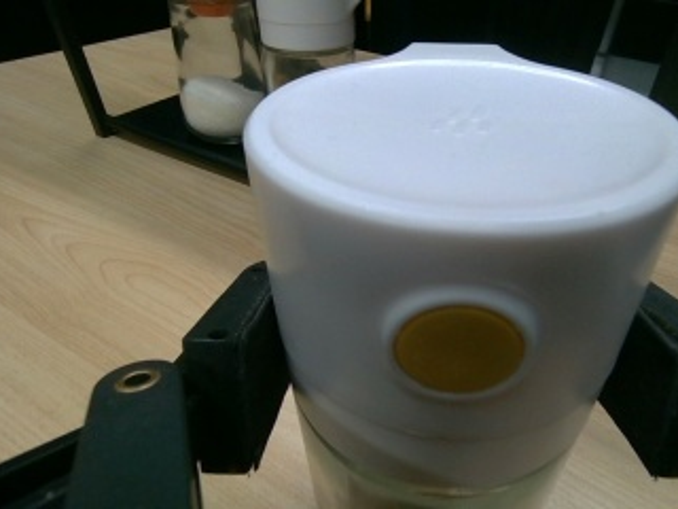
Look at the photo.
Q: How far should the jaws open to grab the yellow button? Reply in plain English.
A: In reality, the yellow button is 1.3 cm wide.
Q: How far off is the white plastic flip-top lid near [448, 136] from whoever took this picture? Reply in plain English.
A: From the viewpoint of this photo, the white plastic flip-top lid near [448, 136] is 5.2 cm away.
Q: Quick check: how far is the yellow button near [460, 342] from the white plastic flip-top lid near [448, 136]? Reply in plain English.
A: The direct distance between the yellow button near [460, 342] and the white plastic flip-top lid near [448, 136] works out to 2.3 cm.
